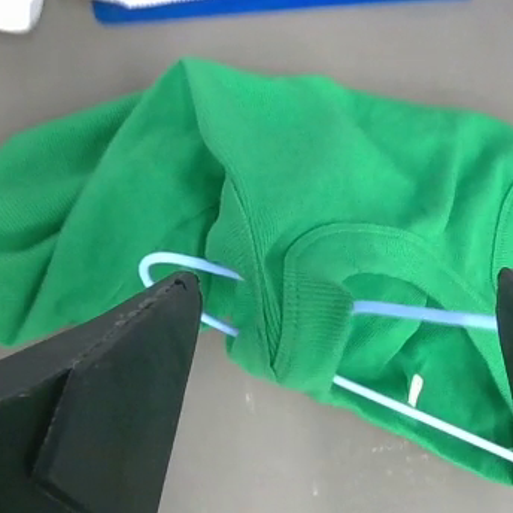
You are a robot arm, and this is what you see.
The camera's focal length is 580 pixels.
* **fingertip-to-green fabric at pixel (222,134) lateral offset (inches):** left by 2.1
